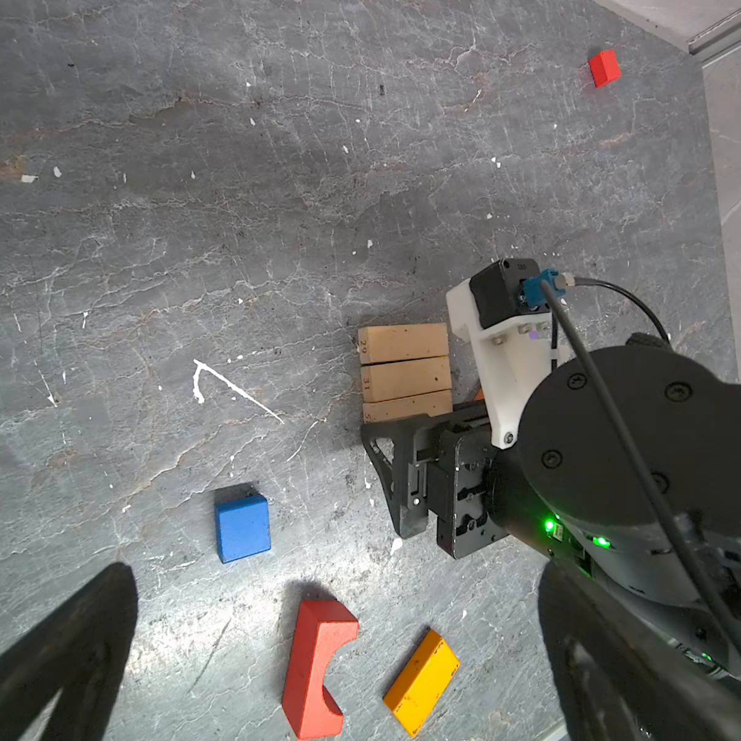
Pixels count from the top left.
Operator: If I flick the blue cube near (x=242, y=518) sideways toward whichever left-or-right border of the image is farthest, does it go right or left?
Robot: right
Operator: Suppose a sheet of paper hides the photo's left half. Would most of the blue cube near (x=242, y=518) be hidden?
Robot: yes
